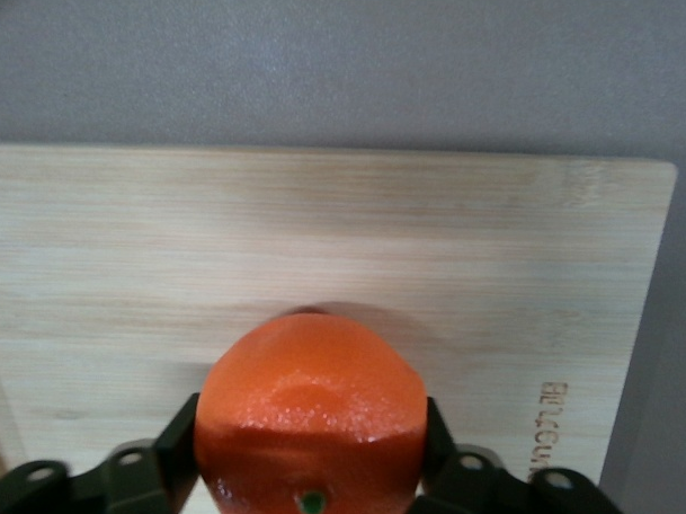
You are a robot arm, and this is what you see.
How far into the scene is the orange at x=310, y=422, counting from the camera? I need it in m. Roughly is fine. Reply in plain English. About 0.11 m.
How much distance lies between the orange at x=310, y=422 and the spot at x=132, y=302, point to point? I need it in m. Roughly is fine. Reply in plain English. Roughly 0.09 m in a straight line.
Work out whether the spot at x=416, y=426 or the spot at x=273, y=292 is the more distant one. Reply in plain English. The spot at x=273, y=292 is more distant.
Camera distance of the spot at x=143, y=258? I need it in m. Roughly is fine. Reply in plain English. I'd say 0.16 m.
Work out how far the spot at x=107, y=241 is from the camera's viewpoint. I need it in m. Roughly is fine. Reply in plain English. About 0.16 m.
